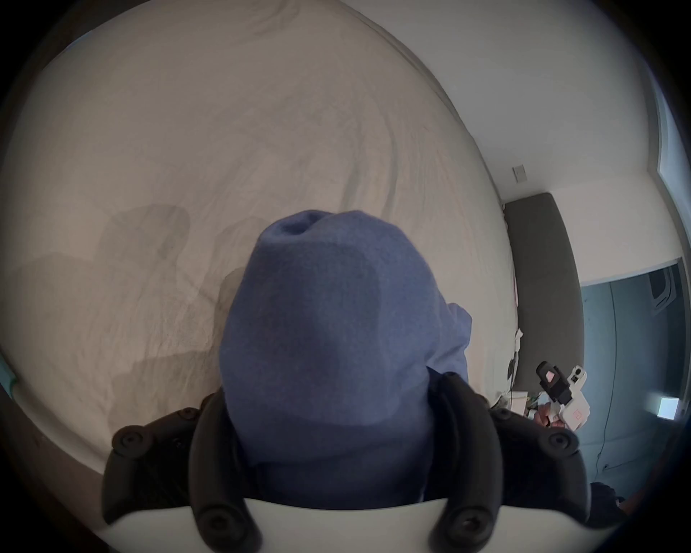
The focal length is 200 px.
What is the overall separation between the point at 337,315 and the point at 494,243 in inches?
30.04

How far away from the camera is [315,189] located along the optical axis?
0.136 metres

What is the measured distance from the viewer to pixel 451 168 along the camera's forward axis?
0.380 m

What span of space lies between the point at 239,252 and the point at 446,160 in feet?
1.489

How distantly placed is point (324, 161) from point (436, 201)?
0.195 metres

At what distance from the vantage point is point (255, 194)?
0.108 meters

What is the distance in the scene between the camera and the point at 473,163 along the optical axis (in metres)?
0.670

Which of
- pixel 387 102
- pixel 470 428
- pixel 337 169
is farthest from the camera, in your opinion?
pixel 387 102

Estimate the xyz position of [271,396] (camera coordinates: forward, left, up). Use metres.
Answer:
(0.054, 0.023, -0.037)

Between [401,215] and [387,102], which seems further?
[387,102]

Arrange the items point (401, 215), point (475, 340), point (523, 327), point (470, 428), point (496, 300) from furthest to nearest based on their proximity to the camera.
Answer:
1. point (523, 327)
2. point (496, 300)
3. point (475, 340)
4. point (401, 215)
5. point (470, 428)

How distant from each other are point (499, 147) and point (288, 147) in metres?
1.623

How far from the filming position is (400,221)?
0.631 feet

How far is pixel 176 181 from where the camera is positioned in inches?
3.08

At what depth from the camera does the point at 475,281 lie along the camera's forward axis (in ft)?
1.148

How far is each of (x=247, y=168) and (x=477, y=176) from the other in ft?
2.774

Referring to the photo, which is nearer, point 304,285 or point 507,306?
point 304,285

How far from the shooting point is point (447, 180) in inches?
13.01

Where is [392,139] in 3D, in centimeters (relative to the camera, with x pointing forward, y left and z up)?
(21.7, -5.9, 17.4)

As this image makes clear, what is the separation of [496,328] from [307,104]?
0.651 metres

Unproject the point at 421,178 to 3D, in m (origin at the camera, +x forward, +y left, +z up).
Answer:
(0.249, -0.105, 0.137)

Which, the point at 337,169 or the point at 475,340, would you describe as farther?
the point at 475,340

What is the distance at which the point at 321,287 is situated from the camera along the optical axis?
0.061 m
